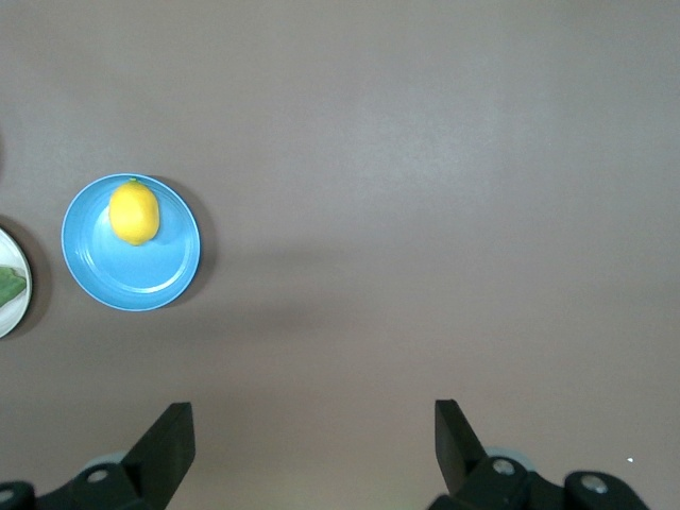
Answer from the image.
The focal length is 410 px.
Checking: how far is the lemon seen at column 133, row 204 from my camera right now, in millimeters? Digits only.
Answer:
544
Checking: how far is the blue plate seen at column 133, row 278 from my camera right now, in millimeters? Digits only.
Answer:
605
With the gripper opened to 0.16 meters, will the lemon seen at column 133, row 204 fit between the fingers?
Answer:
yes
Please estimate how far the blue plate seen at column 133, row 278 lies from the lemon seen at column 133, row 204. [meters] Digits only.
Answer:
0.123
